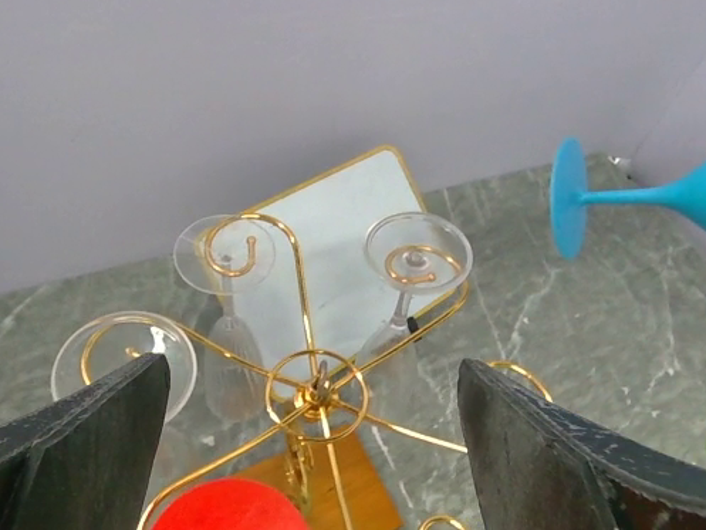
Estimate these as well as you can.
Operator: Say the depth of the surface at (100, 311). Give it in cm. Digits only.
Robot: 67
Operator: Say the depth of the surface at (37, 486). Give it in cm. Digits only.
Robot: 8
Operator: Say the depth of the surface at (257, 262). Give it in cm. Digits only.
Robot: 33
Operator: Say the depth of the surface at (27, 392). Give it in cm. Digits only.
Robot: 59
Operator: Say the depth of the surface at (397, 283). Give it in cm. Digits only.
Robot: 34
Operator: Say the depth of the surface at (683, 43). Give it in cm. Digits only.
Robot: 83
